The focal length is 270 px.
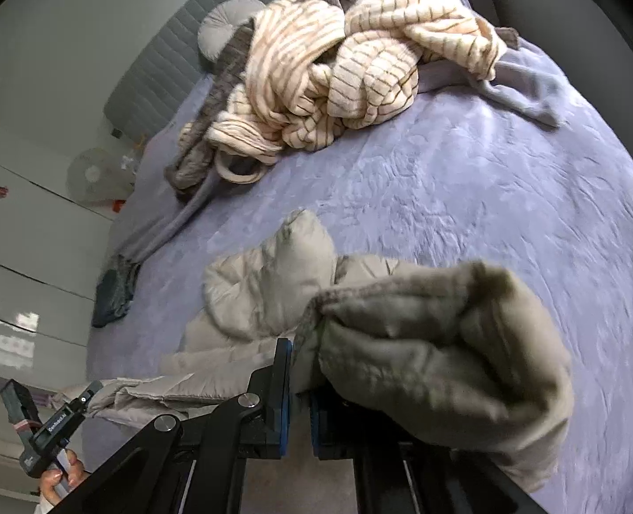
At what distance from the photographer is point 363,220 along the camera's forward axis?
33.4 cm

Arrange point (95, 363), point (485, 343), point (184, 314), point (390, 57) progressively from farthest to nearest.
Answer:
point (95, 363) > point (184, 314) > point (390, 57) > point (485, 343)

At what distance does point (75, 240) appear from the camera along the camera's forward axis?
1.497 m

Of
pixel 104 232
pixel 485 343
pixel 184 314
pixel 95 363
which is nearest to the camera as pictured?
pixel 485 343

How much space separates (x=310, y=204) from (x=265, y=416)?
361mm

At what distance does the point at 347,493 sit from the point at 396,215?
0.307 meters

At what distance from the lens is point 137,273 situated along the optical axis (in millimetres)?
766

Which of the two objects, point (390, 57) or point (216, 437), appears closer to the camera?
point (216, 437)

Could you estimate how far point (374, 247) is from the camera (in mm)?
312

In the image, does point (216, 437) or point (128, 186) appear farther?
point (128, 186)

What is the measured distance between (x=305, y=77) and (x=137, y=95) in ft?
4.801

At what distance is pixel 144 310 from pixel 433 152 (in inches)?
29.47

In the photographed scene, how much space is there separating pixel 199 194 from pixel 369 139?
375 millimetres

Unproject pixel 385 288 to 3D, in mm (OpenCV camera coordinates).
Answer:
(18, 8, 70)

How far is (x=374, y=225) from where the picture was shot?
1.053 ft

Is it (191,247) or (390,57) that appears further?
(191,247)

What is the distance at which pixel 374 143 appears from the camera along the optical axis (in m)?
0.377

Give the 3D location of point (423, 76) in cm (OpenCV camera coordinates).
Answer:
(16.4, -27.3, 31.9)

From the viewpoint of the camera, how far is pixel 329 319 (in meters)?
0.081

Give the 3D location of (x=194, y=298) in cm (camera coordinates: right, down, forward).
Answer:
(-24.1, 8.0, 49.8)

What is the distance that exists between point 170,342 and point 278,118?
1.599 feet

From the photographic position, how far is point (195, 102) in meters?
1.048

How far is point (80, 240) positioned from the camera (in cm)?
153.7
